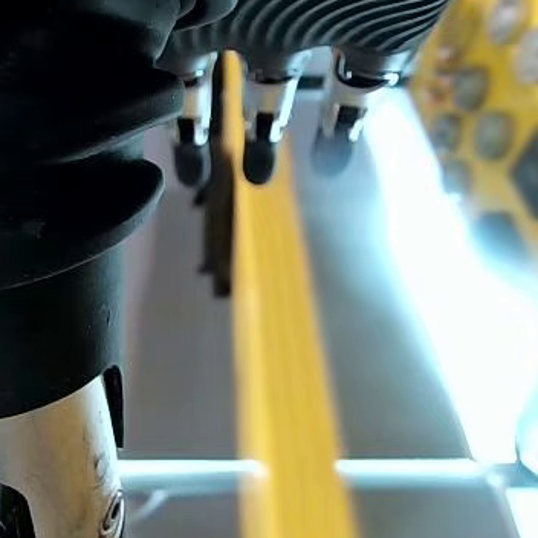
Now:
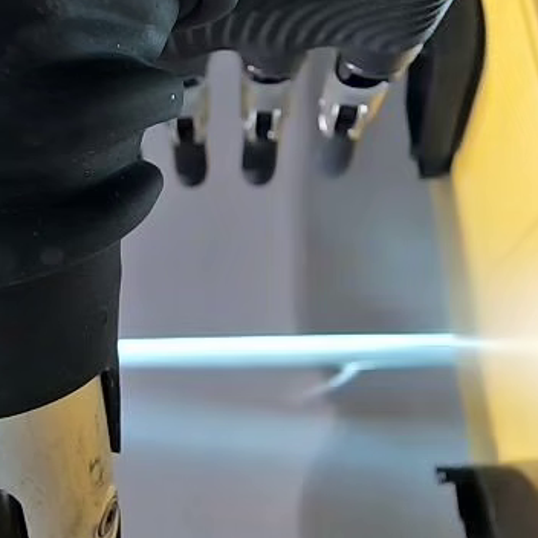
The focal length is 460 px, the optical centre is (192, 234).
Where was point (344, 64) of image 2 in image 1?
on the gripper
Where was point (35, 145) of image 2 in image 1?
on the gripper
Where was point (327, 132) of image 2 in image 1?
on the gripper
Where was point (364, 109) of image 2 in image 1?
on the gripper
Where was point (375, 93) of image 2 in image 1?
on the gripper
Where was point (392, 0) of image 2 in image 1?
on the gripper
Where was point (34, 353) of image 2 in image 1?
on the gripper
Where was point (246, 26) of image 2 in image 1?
on the gripper
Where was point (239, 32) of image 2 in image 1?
on the gripper
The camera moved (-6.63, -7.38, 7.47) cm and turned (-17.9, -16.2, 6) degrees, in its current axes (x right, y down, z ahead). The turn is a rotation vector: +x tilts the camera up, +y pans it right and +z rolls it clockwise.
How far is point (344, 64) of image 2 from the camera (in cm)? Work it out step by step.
Same point in image 1: it moves with the camera, so can't triangulate
Depth by eye ≈ 13.6 cm
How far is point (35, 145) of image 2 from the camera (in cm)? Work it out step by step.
Same point in image 1: it moves with the camera, so can't triangulate
Depth by eye ≈ 5.8 cm
